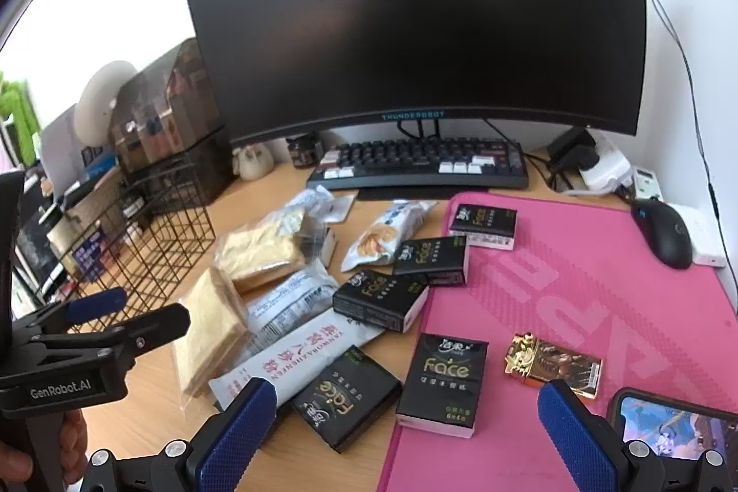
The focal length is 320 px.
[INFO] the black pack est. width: 0.047 meters
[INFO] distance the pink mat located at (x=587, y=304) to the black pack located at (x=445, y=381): 0.146 meters
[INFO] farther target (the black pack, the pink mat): the pink mat
